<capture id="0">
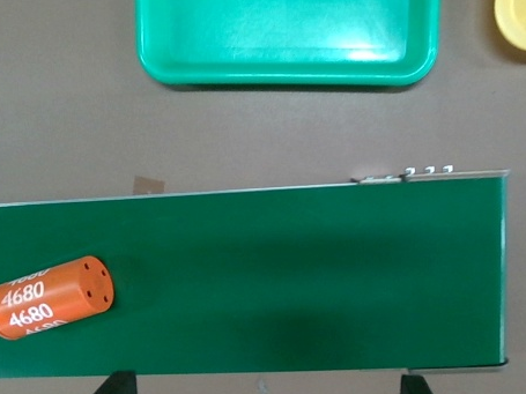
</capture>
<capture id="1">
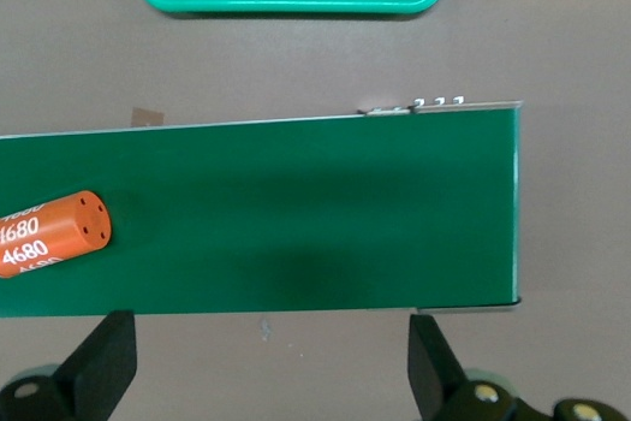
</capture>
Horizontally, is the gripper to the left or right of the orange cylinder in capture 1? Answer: right
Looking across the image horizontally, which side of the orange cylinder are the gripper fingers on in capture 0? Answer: right
